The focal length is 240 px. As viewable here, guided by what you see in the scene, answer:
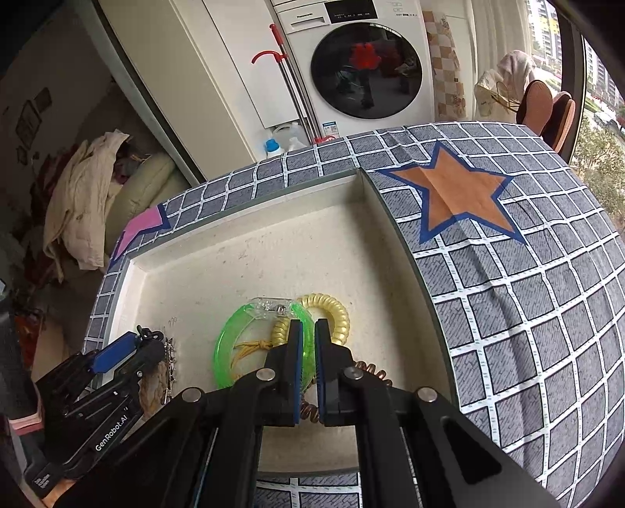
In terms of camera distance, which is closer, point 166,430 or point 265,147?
point 166,430

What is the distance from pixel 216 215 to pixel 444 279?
21.0 cm

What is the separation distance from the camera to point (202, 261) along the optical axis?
23.8 centimetres

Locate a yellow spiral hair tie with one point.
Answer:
(336, 313)

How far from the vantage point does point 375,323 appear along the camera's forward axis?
15.2 cm

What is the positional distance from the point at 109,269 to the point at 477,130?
24.58 inches

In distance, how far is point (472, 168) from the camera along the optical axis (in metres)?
0.201

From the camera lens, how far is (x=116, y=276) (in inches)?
11.95

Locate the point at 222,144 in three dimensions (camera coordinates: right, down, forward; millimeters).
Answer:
(-336, -491, 833)

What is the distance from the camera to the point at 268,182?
28.3 centimetres

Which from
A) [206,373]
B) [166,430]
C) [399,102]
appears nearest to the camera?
[166,430]

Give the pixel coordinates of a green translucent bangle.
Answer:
[242,340]

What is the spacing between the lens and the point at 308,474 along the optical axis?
92 millimetres

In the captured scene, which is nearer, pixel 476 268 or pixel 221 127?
pixel 476 268

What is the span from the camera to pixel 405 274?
0.146 metres

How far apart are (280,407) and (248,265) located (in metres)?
0.158

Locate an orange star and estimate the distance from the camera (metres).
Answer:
(459, 197), 0.187 metres

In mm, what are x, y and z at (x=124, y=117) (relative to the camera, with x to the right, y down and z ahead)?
(-852, -703, 716)

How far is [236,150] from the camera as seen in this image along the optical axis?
86.6 centimetres

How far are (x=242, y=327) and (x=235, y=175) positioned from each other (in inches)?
9.33

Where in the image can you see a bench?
[527, 313]
